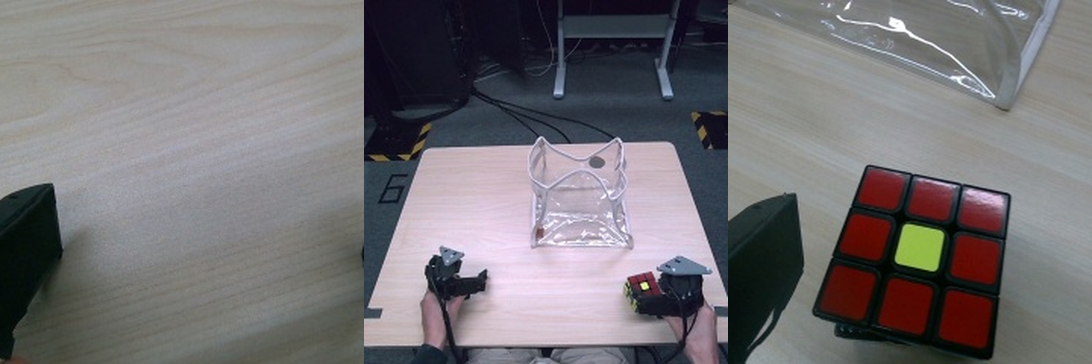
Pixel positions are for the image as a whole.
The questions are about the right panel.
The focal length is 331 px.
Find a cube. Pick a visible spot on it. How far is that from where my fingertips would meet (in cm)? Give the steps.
Where the fingertips would meet: pixel (952, 201), depth ≈ 11.2 cm
Cube: pixel (920, 258), depth ≈ 10.9 cm
Forward = object depth − fingertip depth = 10.9 − 11.2 = -0.3 cm
Right of the fingertips ≈ -1.1 cm
Down from the fingertips ≈ 1.9 cm
Straight-line distance = √(forward² + right² + down²) = √((-0.3)² + (-1.1)² + 1.9²) = 2.2 cm
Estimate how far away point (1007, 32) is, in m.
0.251
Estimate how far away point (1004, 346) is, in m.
0.147
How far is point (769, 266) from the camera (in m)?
0.072
